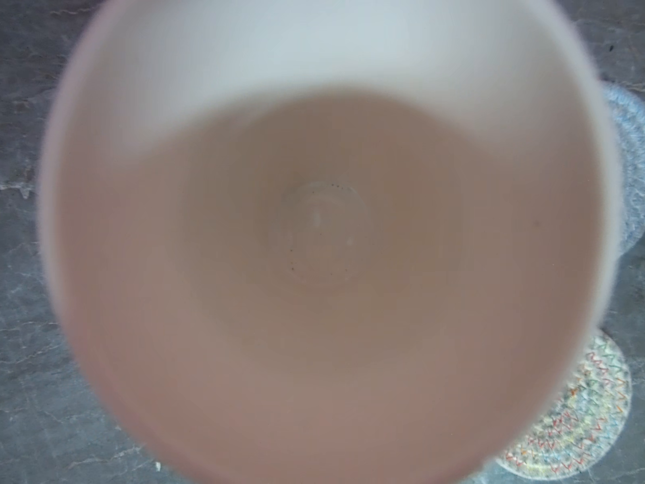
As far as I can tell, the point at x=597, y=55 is 17.2 cm from the camera.
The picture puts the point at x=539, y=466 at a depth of 18.8 cm.
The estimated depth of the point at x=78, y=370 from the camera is 17.0 cm.
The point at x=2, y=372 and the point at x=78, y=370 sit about 4.6 cm from each other.
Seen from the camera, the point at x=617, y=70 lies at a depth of 17.3 cm.
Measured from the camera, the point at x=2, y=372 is 16.7 cm away.
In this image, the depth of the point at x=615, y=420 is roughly 18.7 cm.
